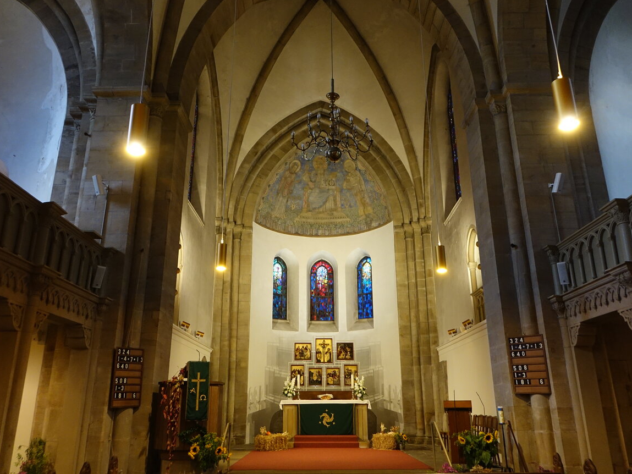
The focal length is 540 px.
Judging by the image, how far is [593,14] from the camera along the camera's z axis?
38.1ft

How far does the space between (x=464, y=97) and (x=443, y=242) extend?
19.0 ft

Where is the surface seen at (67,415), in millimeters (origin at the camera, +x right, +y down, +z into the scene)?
(-4016, 2883, 8690)

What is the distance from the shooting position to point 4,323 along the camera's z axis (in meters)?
7.11

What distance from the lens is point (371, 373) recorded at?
68.2ft

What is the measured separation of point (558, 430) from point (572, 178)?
15.8 feet

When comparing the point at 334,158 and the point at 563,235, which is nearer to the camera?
the point at 563,235

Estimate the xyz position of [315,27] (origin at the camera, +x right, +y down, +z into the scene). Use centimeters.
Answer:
(-2, -682, 1755)

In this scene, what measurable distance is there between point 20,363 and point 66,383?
73.8 inches

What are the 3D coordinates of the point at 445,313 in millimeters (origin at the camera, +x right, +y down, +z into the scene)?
(3982, 2346, 16601)

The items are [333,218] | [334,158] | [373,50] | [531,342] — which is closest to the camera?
[531,342]

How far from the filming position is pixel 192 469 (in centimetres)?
1001

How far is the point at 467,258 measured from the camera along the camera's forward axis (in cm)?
1381

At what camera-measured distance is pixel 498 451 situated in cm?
950

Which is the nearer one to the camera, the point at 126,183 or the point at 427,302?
the point at 126,183

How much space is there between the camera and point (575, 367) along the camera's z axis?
29.5ft

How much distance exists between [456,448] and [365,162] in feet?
42.7

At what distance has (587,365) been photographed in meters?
9.00

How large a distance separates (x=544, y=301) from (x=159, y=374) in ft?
23.6

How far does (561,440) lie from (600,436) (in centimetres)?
59

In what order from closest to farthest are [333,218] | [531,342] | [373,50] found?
[531,342], [373,50], [333,218]

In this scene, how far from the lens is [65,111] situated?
12457 millimetres

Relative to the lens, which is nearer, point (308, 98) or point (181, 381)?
point (181, 381)
